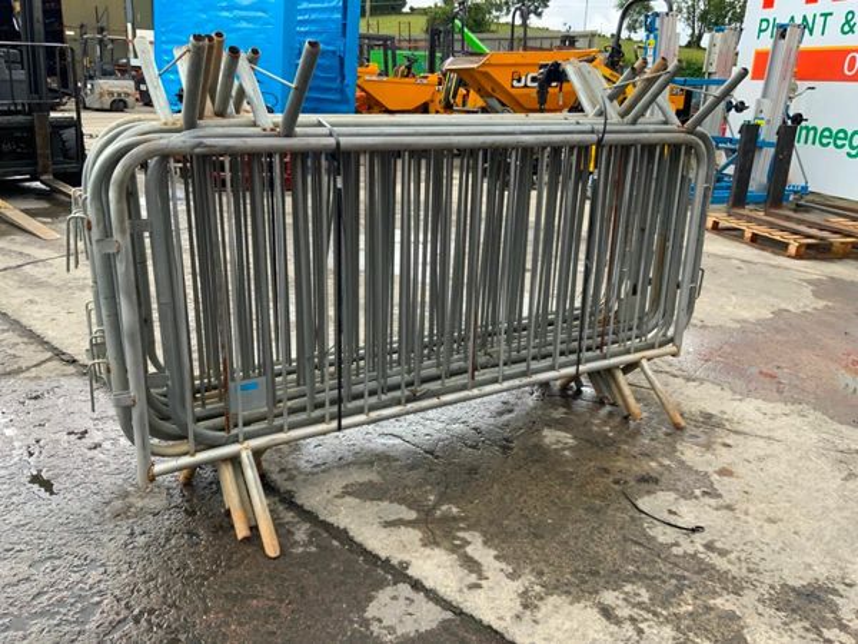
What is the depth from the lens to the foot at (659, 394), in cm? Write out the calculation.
Edge pixels: (641, 360), (682, 429)
Actual size across the line of sight: about 33.8 cm
Size in the image = sqrt((682 - 641)^2 + (429 - 360)^2) = 80 px
Focal length: about 720 px
Distance = focal length * actual size / size in the image = 720 * 33.8 / 80 = 304.2 cm
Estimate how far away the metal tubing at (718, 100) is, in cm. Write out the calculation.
Edge pixels: (746, 67), (687, 129)
Actual size across the line of sight: about 32.7 cm
Size in the image = sqrt((746 - 687)^2 + (129 - 67)^2) = 86 px
Distance = focal length * actual size / size in the image = 720 * 32.7 / 86 = 273.8 cm
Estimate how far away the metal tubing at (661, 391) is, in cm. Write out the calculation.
Edge pixels: (641, 360), (682, 429)
Actual size across the line of sight: about 34.0 cm
Size in the image = sqrt((682 - 641)^2 + (429 - 360)^2) = 80 px
Distance = focal length * actual size / size in the image = 720 * 34.0 / 80 = 306.0 cm
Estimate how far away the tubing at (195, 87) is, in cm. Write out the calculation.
Edge pixels: (197, 34), (190, 129)
Actual size across the line of sight: about 24.2 cm
Size in the image = sqrt((197 - 190)^2 + (129 - 34)^2) = 95 px
Distance = focal length * actual size / size in the image = 720 * 24.2 / 95 = 183.4 cm
